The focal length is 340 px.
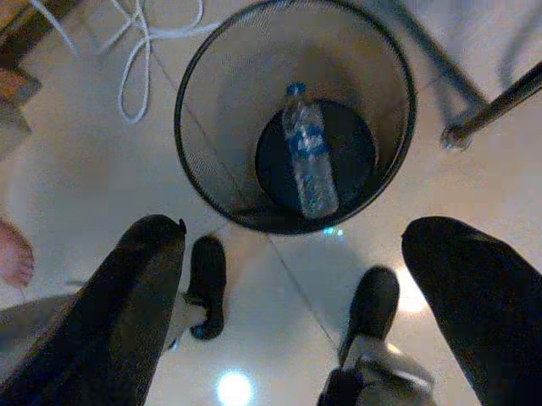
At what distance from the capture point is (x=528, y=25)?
1.427 feet

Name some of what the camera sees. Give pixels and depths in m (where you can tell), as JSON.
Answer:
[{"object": "plastic bottle", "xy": [309, 160], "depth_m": 0.503}, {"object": "wire bin", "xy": [207, 144]}]

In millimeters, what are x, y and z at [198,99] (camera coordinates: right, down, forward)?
(-84, -116, 397)

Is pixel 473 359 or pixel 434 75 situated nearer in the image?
pixel 473 359

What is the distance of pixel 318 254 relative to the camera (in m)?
0.577

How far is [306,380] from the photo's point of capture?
578mm

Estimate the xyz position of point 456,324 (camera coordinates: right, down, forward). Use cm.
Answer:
(4.3, 2.9, 7.9)

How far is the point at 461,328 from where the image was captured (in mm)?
77

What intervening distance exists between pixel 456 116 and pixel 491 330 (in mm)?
547

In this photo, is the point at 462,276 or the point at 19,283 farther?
the point at 19,283

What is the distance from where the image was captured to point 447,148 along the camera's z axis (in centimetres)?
53.8

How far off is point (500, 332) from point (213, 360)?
63.7cm

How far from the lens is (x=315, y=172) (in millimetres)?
508

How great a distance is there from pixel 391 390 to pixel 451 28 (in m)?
0.457

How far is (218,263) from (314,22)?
1.354 ft

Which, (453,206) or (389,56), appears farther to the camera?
(453,206)

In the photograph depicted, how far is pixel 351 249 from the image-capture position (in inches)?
22.17

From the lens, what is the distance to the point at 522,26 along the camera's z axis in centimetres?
43.7
